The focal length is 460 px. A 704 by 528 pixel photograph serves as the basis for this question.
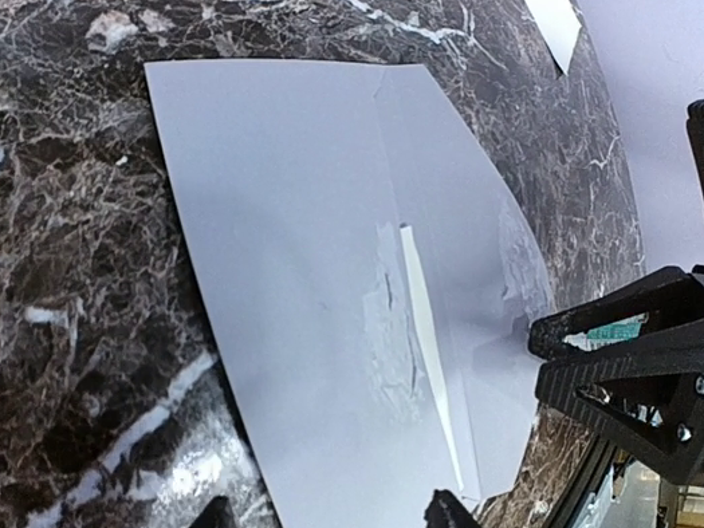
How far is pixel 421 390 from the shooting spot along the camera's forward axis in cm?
18.6

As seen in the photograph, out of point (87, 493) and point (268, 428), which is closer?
point (87, 493)

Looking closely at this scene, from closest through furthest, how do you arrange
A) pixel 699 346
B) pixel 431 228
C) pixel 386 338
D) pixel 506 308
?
pixel 699 346, pixel 386 338, pixel 431 228, pixel 506 308

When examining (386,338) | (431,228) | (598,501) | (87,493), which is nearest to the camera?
(87,493)

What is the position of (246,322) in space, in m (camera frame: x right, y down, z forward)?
(-0.031, 0.017, 0.133)

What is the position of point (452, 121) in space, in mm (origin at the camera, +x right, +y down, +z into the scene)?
(51, -72, 222)

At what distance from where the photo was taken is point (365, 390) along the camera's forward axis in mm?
164

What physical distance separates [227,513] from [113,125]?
0.332ft

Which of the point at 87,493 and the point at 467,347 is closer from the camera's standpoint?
the point at 87,493

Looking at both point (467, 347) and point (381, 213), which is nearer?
point (381, 213)

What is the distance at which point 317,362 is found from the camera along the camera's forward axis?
15.0cm

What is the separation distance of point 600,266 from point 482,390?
0.795 ft

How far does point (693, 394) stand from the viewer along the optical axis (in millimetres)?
133

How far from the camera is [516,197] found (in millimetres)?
267

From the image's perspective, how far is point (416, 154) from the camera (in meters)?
0.198

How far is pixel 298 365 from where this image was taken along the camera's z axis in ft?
0.474

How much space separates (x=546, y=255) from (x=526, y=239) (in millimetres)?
38

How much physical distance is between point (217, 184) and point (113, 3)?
0.216ft

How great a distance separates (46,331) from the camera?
3.67 inches

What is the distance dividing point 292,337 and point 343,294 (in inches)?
1.03

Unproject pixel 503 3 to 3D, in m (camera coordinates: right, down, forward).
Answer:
(0.119, -0.200, 0.304)

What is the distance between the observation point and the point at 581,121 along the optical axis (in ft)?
1.301

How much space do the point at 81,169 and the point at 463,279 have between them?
0.168 meters
